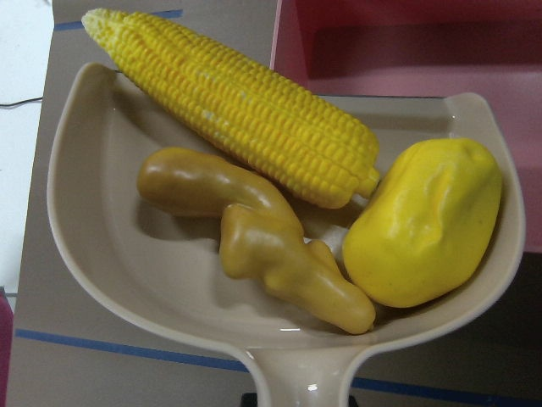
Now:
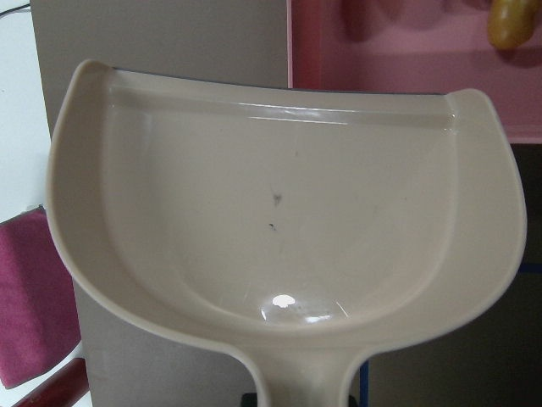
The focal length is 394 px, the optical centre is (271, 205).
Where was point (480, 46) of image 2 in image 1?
hidden
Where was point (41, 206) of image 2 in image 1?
[2, 288]
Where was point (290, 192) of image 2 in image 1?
hidden
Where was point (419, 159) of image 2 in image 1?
hidden
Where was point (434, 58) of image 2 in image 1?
hidden
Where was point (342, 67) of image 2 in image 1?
hidden
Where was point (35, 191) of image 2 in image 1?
[1, 271]
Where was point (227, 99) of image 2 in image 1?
hidden
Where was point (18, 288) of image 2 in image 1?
out of view
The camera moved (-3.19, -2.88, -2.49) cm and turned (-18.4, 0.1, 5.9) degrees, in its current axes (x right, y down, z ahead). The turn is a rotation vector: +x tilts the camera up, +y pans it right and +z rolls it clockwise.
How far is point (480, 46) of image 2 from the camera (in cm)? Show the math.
Match in image 1: hidden, so can't triangulate
Depth ≈ 36.4 cm
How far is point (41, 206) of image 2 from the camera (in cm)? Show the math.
Match in image 1: (2, 288)
Lens distortion: small
With the camera's turn undone = (2, 288) rotated by (18.4, -0.1, -5.9) degrees = (11, 187)
Parallax in x = 11 - 41 = -30 px
Pixels from centre = 11 - 271 = -260 px
Depth = (focal length × move right - pixels from centre × move ahead) / parallax = (394 × (-3.19) - (-260) × (-2.49)) / (-30) = (-1256.86 - 647.4) / (-30) = -1904.26 / (-30) = 63.5 cm
